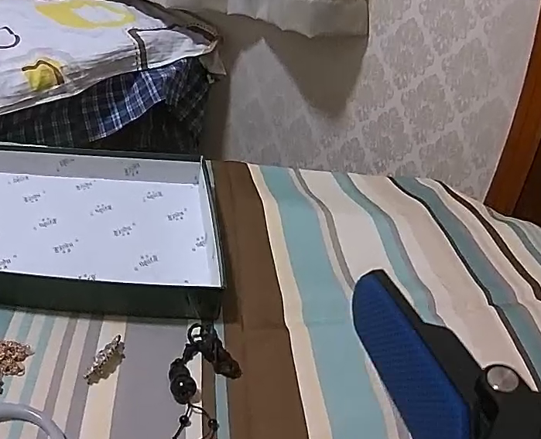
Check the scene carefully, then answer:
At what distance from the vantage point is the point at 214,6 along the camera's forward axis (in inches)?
39.67

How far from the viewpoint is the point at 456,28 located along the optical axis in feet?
2.64

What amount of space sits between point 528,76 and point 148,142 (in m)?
0.86

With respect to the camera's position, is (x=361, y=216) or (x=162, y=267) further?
(x=361, y=216)

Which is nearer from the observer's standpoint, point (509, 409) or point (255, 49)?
point (509, 409)

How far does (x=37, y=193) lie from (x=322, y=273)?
0.985 ft

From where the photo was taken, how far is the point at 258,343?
356 mm

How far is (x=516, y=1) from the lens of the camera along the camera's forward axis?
0.72 meters

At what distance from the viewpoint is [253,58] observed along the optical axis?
108.3cm

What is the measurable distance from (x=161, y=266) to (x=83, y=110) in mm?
660

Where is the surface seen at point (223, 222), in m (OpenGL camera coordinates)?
(-0.048, -0.004, -0.484)

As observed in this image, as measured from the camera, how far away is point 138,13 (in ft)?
3.66

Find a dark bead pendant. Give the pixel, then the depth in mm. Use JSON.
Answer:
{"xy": [183, 382], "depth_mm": 307}

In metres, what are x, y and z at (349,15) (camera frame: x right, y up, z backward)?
(0.171, 0.390, -0.871)

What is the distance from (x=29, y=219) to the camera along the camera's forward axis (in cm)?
41.7

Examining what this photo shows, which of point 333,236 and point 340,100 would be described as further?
point 340,100

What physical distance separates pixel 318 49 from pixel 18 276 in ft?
2.75

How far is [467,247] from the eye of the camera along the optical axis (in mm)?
524
